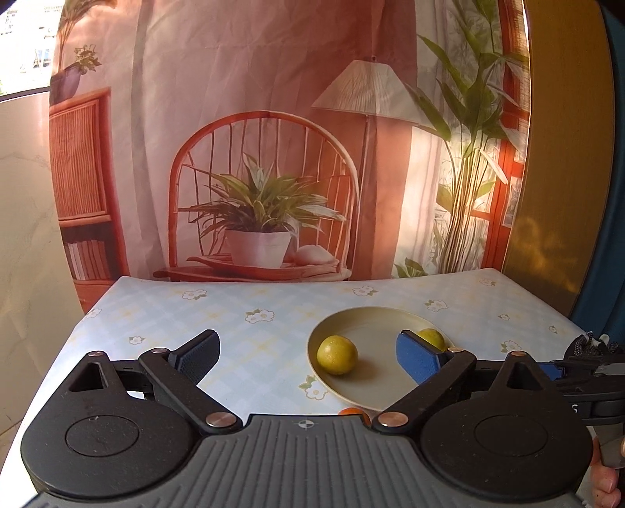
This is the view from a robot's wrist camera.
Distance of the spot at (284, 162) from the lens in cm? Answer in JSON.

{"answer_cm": 55.7}

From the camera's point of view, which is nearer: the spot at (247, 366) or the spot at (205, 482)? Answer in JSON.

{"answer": "spot at (205, 482)"}

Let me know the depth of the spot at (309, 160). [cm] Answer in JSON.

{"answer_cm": 56.3}

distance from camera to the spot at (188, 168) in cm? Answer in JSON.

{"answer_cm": 53.6}

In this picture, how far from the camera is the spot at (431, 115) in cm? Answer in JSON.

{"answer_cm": 55.0}

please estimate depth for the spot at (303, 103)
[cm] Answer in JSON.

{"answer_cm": 51.0}

